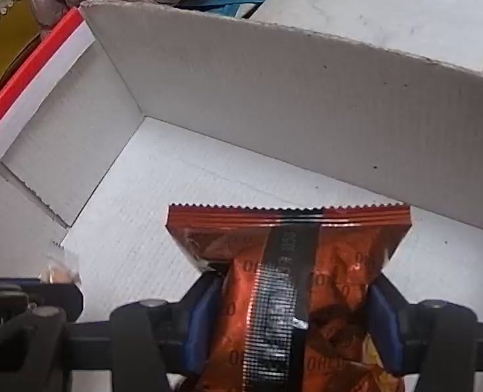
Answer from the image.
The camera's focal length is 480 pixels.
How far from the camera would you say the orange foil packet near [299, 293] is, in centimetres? It's 11.9 centimetres away.
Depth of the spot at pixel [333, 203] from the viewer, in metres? Roughly 0.269 metres.
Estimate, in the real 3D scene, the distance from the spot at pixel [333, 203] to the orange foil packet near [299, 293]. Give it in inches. The distance is about 6.1 inches.
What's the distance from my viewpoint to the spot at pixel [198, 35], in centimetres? That's 23.5 centimetres.
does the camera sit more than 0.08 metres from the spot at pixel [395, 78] Yes
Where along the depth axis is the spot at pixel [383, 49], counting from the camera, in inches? About 6.9 inches from the camera.
